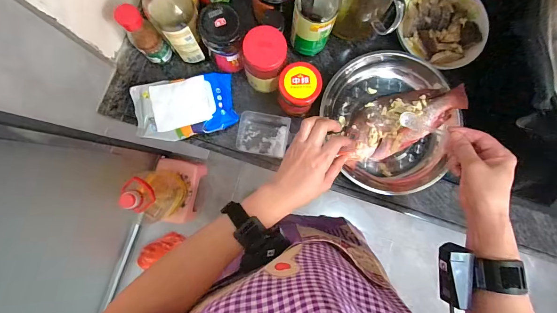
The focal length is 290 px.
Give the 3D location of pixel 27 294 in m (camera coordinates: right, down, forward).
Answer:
(-0.643, 0.354, 0.785)

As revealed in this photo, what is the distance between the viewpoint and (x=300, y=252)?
361 mm

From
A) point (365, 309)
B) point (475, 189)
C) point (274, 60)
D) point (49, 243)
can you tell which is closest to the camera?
point (365, 309)

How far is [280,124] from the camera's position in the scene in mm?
536

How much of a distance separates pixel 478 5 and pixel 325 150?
443 millimetres

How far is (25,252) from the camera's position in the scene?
30.13 inches

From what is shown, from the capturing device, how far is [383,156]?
50.9 cm

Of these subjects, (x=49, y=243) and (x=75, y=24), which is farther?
(x=49, y=243)

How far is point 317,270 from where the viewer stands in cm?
31.2

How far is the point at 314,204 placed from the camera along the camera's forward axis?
138.1 cm

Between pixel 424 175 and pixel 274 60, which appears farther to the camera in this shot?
pixel 424 175

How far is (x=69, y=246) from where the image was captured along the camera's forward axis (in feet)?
2.927

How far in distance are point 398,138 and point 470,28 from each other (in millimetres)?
258

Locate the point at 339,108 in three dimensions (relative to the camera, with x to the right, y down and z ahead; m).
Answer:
(0.116, -0.091, 0.547)

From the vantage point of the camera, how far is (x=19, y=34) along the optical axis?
1.039 feet

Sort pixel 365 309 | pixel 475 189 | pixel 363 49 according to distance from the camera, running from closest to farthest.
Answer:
pixel 365 309 < pixel 475 189 < pixel 363 49

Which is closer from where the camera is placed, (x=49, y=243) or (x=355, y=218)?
(x=49, y=243)

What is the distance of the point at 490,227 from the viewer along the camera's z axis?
1.138 ft

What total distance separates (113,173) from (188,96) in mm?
637

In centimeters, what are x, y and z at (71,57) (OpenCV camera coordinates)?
(-28.0, -13.5, 39.8)

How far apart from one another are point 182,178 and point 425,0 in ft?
3.322

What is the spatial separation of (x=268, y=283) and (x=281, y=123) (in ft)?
1.014

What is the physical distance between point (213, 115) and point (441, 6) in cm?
47.8
